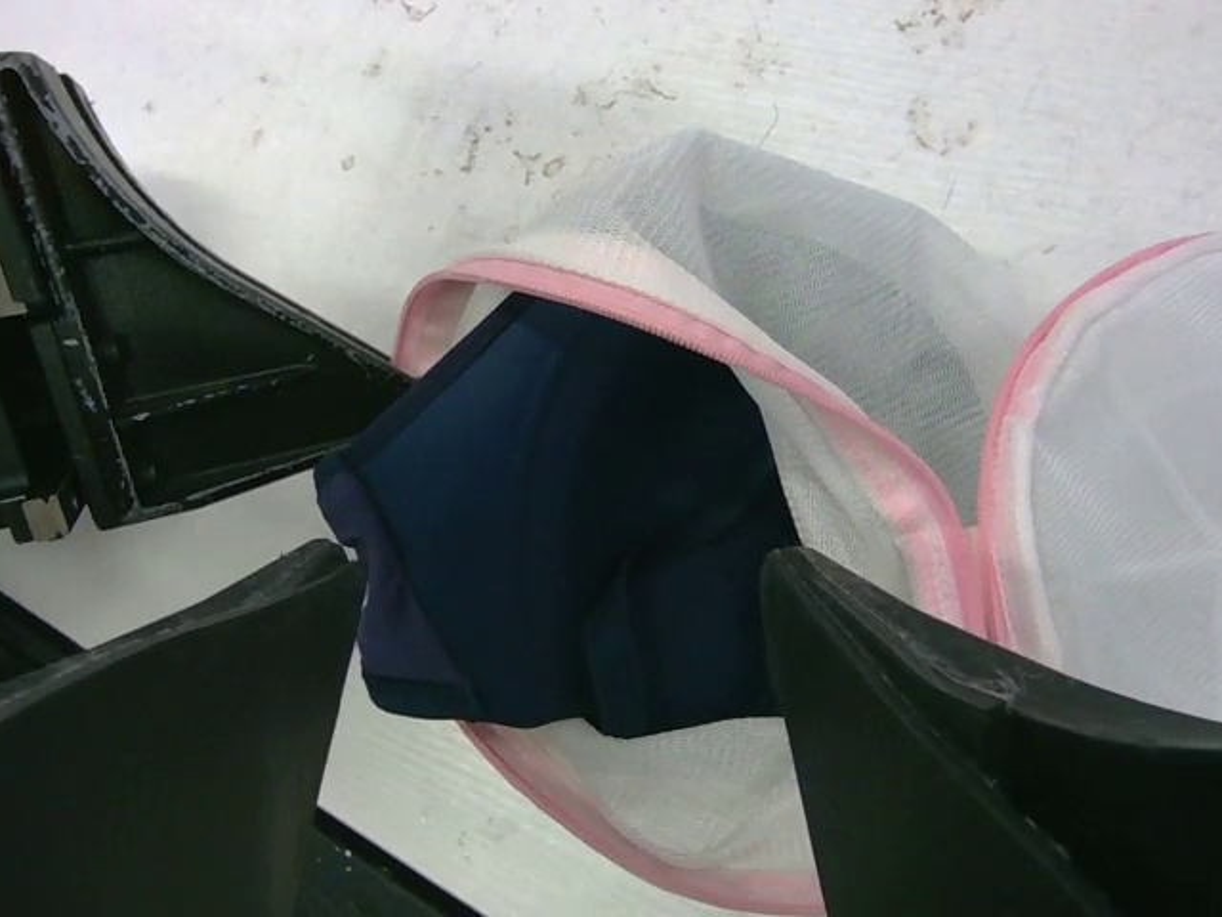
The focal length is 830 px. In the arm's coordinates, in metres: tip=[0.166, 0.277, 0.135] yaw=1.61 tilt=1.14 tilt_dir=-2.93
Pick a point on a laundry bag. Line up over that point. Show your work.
Laundry bag: pixel (1179, 482)
Spot straight below the gripper: (652, 587)
Gap right in the image ≈ 0.136 m
Gap up in the image ≈ 0.031 m
Image right, in the arm's axes = (cos(yaw), sin(yaw)) = (cos(1.61), sin(1.61)) = (-0.039, 0.999)
Image up, in the arm's axes = (-sin(yaw), cos(yaw)) = (-0.999, -0.039)
Move = gap right × image right + gap up × image up = 0.136 × (-0.039, 0.999) + 0.031 × (-0.999, -0.039) = (-0.036, 0.135) m
New position = tip + move = (0.166, 0.277) + (-0.036, 0.135) = (0.130, 0.412) m
Length of the move = √((-0.036)² + 0.135²) = 0.140 m
Lined up before moving (within 0.02 m)? 0.140 ≥ 0.02, so no
